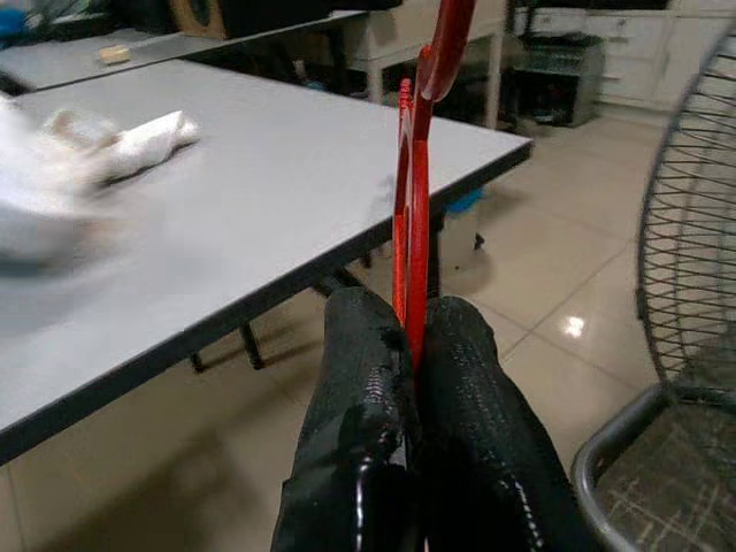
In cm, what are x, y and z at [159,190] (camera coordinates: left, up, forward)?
(16.9, 6.7, 37.1)

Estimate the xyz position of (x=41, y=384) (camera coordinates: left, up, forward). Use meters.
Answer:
(0.143, -0.048, 0.201)

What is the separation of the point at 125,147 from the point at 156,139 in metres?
0.038

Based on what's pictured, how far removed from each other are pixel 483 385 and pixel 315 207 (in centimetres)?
26.2

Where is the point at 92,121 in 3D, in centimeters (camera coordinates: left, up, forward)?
(22.6, 12.5, 37.5)

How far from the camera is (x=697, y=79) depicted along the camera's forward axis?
30.3 centimetres

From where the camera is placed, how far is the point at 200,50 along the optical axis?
33.91 inches

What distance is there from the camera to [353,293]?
84 mm

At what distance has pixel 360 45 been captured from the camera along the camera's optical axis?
43.27 inches

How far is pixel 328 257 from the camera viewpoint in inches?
10.69

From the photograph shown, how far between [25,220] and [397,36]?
3.475ft

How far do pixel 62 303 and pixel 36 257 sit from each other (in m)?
0.039

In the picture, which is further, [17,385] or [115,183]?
[115,183]

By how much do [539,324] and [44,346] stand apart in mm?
1078

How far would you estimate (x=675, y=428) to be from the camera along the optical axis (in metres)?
0.428

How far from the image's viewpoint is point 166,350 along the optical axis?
0.730ft

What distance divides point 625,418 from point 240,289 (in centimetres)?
38.7

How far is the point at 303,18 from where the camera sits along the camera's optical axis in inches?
38.22

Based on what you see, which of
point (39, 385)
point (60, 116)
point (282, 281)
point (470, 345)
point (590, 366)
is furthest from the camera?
point (590, 366)

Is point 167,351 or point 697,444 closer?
point 167,351

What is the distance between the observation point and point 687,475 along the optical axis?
1.294 ft

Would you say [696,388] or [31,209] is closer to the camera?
[31,209]

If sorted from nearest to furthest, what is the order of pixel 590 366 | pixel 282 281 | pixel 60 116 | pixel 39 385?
pixel 39 385 → pixel 282 281 → pixel 60 116 → pixel 590 366
